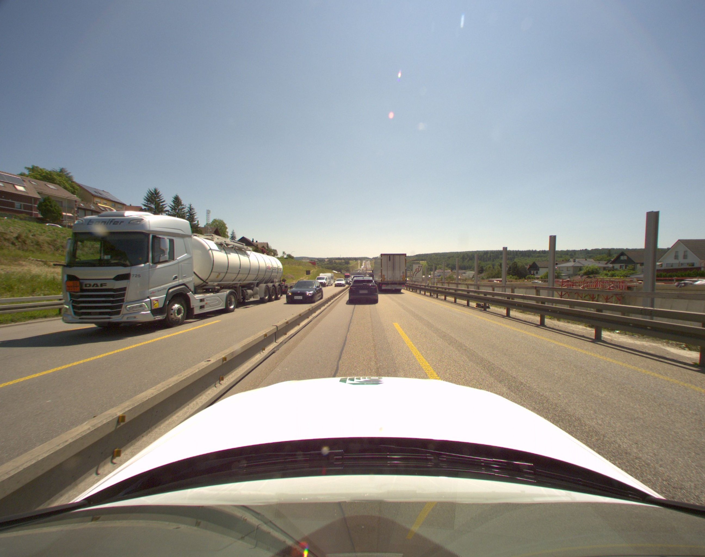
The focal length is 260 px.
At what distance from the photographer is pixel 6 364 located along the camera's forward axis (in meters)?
4.93

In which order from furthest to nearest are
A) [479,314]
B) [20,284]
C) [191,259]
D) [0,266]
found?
[0,266] > [20,284] > [479,314] > [191,259]

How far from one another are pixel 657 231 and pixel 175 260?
17180mm

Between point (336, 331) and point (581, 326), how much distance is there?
7.48 m

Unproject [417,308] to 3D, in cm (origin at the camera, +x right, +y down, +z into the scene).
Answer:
(302, 155, 1332)

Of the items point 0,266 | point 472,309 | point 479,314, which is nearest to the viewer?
point 479,314

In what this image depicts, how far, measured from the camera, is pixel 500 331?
24.5ft

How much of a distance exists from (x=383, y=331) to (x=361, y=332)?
65 centimetres

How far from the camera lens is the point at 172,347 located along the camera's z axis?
5943 millimetres

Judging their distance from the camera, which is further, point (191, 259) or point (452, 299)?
point (452, 299)

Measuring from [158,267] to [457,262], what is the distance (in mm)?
27572

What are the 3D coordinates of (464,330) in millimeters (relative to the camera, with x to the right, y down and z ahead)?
(3024, 1503, 7450)

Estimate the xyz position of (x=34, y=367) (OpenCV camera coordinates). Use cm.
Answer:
(-580, 160, 473)

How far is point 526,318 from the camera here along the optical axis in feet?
31.9

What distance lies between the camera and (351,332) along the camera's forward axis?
24.0ft

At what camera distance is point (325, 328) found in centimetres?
804

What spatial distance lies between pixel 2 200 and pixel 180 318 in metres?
68.3

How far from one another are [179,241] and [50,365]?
477cm

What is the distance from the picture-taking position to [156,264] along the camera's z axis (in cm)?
825

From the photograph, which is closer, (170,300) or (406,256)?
(170,300)

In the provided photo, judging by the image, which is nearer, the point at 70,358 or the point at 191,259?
the point at 70,358

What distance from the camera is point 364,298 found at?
1532 cm

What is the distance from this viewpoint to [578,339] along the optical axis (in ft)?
21.0
